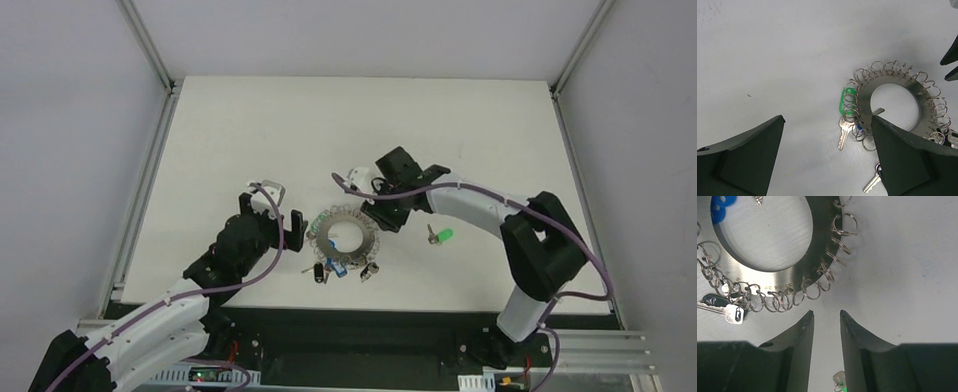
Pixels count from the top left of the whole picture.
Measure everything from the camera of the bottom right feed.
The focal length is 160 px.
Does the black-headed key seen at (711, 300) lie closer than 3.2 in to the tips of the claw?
nope
